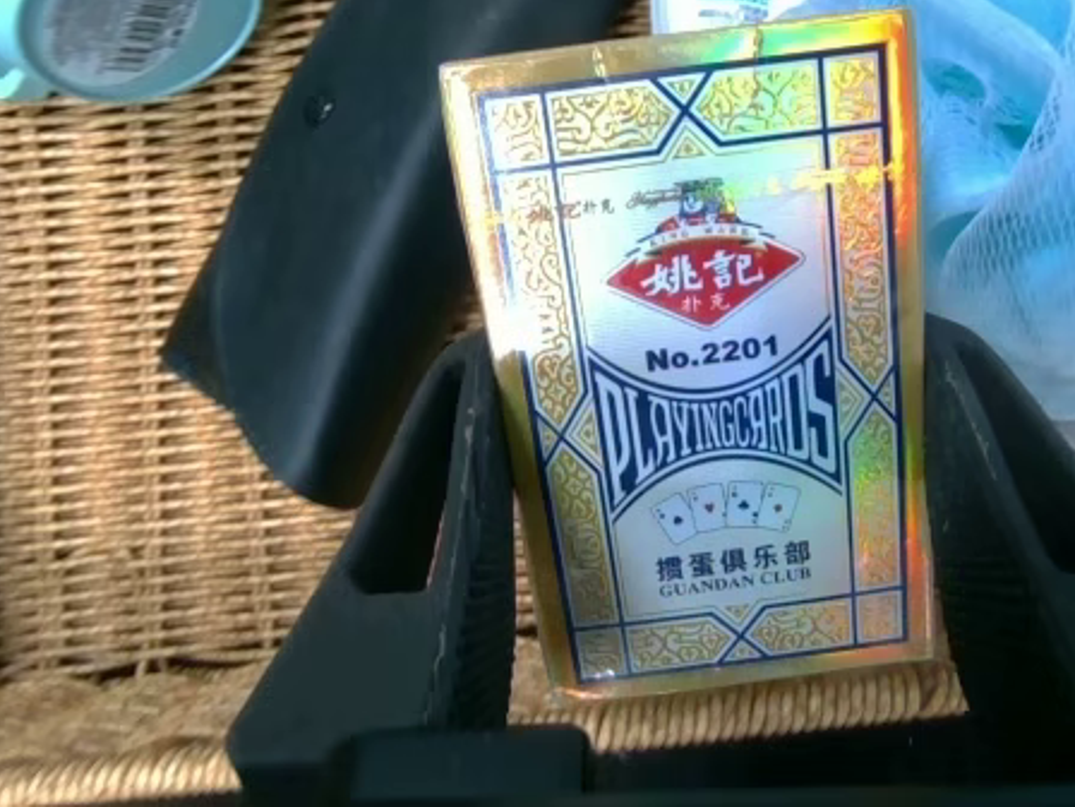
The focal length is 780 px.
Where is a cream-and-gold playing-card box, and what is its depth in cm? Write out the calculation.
Position in the image: (694, 351)
Endpoints: (671, 34), (748, 680)
Size in pixels = √((748 - 671)² + (680 - 34)²) = 651 px
Real size ≈ 9.0 cm
Depth = focal length × real size / size in pixels = 780 × 9.0 / 651 = 10.8 cm
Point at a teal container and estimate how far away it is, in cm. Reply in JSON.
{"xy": [118, 15], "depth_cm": 18.1}
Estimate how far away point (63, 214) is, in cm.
22.3
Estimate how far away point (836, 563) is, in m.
0.111
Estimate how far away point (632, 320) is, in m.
0.099
